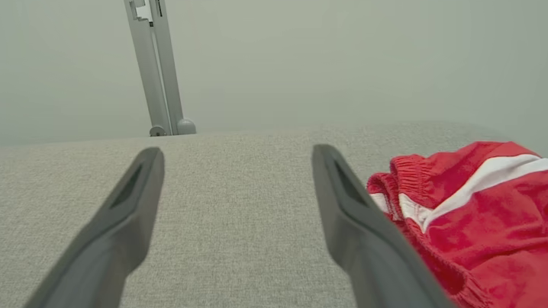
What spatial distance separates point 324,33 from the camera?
28.83 inches

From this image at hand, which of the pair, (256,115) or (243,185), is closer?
(243,185)

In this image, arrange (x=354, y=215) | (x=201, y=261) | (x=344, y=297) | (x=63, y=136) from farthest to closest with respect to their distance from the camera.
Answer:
(x=63, y=136)
(x=201, y=261)
(x=344, y=297)
(x=354, y=215)

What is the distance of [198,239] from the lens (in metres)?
0.314

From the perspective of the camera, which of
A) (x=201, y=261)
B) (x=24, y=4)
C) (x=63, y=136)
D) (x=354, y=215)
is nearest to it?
(x=354, y=215)

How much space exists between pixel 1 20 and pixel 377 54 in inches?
29.30

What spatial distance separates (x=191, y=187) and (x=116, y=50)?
47.1 centimetres

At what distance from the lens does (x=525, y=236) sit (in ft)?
0.940

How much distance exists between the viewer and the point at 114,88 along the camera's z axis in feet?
2.454

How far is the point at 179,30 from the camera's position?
0.710 metres

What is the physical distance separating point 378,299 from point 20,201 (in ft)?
1.315

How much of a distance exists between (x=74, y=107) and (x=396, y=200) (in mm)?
701

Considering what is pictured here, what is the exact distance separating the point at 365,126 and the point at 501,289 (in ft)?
0.933

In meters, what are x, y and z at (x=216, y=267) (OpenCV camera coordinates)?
(-0.045, 0.087, 0.291)

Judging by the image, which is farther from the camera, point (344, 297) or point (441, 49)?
point (441, 49)

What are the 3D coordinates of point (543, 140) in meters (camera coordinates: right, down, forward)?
(0.577, -0.031, 0.884)

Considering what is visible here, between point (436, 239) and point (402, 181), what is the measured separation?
4.6 centimetres

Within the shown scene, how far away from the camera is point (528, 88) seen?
818 millimetres

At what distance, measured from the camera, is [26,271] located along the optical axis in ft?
0.929

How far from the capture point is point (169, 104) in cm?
78.7

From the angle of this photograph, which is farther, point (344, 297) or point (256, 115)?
point (256, 115)

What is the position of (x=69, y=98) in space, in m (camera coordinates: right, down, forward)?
(-0.437, -0.117, 0.752)

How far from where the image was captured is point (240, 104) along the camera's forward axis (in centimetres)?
79.9
